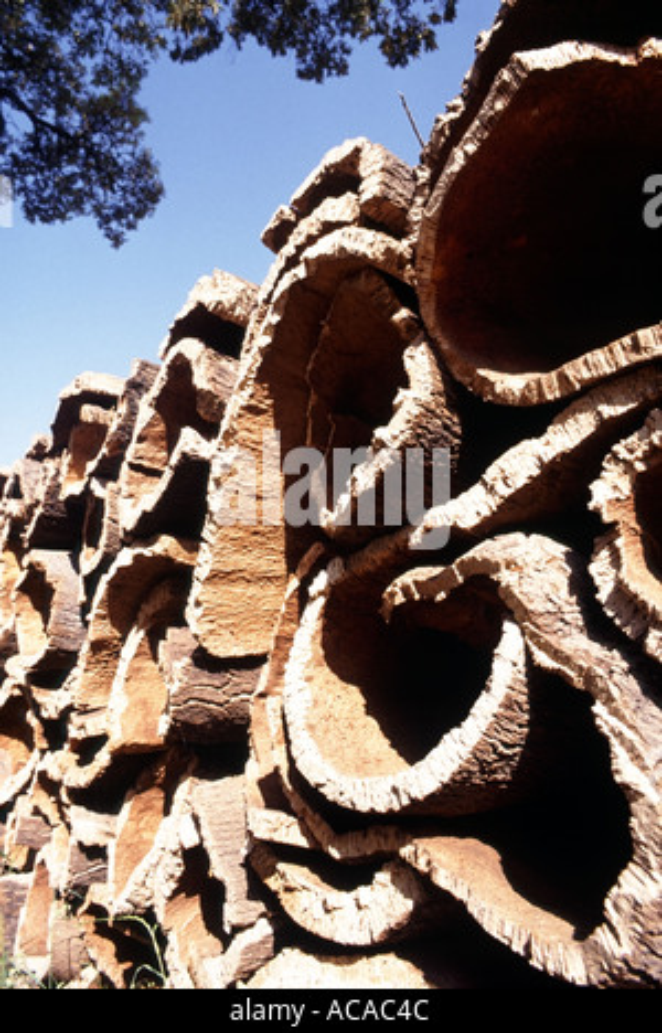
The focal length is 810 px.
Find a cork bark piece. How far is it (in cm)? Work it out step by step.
Position in the image: (268, 444)
Edge pixels: (210, 652), (334, 232)
Size in the image = sqrt((334 - 210)^2 + (652 - 232)^2) = 438 px
True size ≈ 55.0 cm
Distance = focal length * true size / size in the image = 810 * 55.0 / 438 = 101.7 cm
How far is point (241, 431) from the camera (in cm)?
101.6
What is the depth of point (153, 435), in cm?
142.6
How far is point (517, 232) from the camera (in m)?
0.79
